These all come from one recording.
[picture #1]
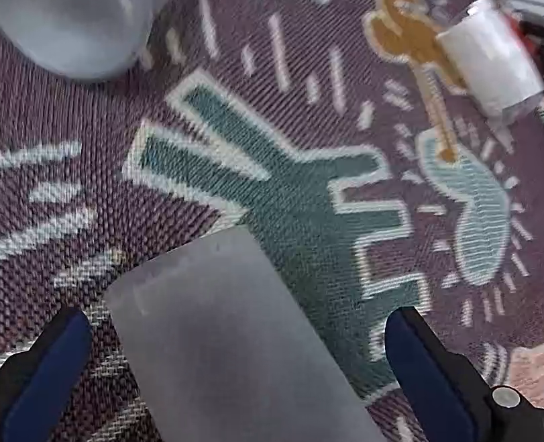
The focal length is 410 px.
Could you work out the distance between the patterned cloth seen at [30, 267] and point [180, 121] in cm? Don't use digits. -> nine centimetres
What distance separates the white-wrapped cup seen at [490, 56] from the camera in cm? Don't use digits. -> twenty-nine centimetres
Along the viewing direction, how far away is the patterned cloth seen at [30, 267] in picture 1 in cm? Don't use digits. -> thirteen centimetres
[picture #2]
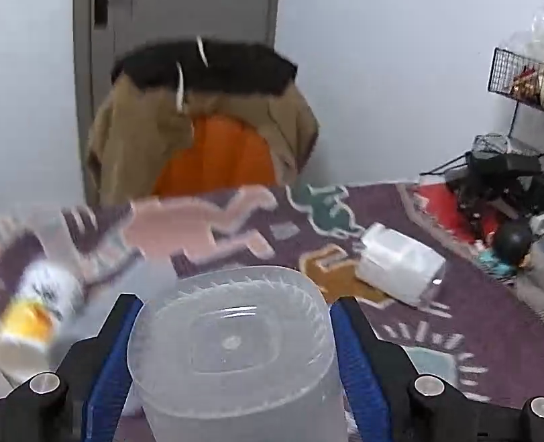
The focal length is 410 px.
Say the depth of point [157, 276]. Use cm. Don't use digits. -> thirty-nine centimetres
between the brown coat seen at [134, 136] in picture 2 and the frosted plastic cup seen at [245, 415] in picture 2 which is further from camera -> the brown coat
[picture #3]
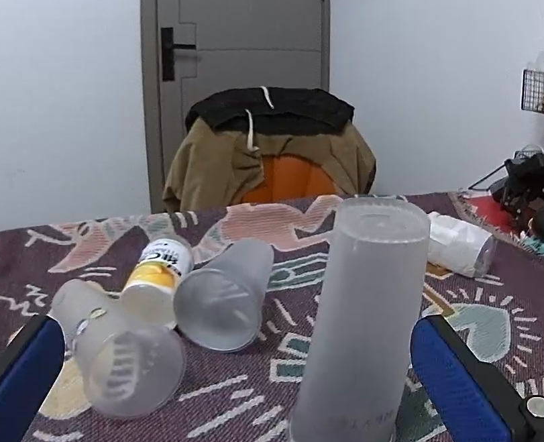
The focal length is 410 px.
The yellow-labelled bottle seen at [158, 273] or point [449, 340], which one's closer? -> point [449, 340]
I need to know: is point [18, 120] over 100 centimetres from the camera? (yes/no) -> yes
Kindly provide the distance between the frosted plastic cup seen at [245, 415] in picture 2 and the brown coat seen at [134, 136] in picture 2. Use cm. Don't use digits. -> one hundred one centimetres
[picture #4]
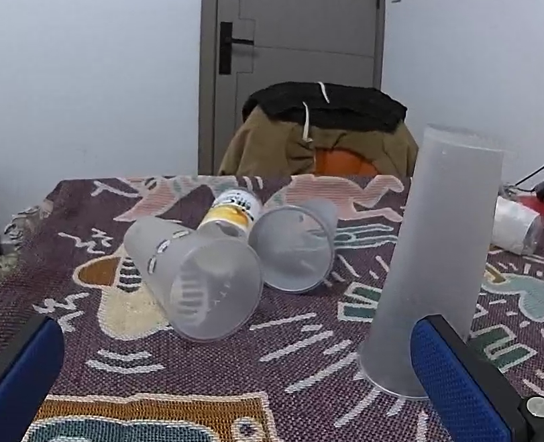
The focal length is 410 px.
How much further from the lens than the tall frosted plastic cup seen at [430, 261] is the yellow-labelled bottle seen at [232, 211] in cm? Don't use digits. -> nineteen centimetres
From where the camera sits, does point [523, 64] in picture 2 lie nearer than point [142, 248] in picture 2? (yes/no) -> no
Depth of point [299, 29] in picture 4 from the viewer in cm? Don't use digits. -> one hundred seventy-six centimetres
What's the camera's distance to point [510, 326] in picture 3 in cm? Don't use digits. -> forty-one centimetres
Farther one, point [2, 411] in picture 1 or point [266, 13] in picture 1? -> point [266, 13] in picture 1
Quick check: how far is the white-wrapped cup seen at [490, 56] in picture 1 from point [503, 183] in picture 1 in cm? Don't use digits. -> eleven centimetres
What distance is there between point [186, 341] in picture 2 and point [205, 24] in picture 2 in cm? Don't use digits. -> one hundred seventy-six centimetres
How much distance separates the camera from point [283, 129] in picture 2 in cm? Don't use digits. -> one hundred nine centimetres
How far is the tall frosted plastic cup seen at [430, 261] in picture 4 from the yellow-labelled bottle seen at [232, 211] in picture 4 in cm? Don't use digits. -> twenty-four centimetres
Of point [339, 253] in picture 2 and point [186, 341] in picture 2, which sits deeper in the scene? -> point [339, 253] in picture 2
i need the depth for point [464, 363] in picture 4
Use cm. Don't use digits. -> nine centimetres
